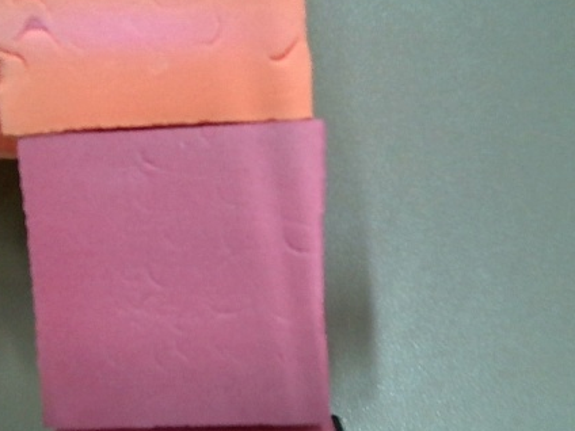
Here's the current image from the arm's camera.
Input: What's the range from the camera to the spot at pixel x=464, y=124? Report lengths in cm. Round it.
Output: 16 centimetres
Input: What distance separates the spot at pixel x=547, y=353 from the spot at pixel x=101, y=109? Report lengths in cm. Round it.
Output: 15 centimetres
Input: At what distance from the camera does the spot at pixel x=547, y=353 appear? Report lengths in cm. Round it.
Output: 17 centimetres
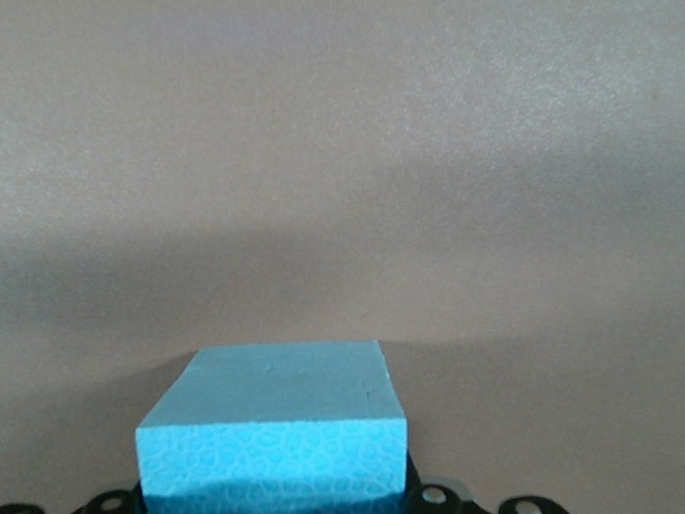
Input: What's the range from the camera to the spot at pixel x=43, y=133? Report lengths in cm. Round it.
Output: 15 centimetres
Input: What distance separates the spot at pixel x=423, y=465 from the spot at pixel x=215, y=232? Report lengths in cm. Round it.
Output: 11 centimetres
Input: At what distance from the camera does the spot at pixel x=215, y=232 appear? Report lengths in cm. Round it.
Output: 16 centimetres
